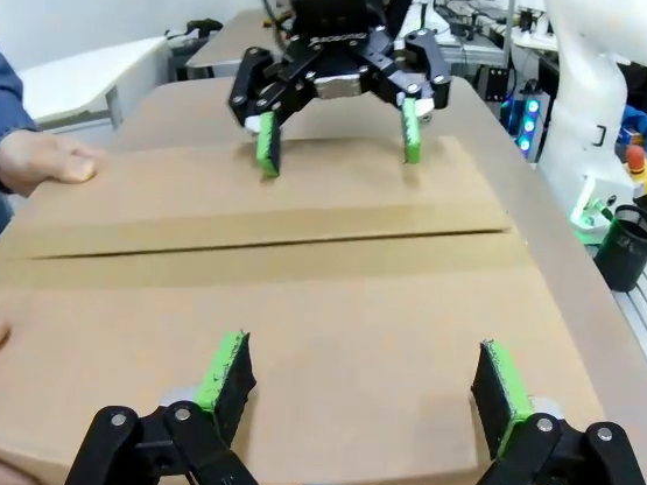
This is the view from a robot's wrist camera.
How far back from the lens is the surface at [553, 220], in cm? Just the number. 39.8
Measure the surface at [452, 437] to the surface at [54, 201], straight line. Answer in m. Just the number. 0.300
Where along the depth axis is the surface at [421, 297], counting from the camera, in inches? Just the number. 7.4
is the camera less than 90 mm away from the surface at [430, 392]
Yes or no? no
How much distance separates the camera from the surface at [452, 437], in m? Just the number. 0.134
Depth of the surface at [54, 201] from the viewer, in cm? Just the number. 27.2
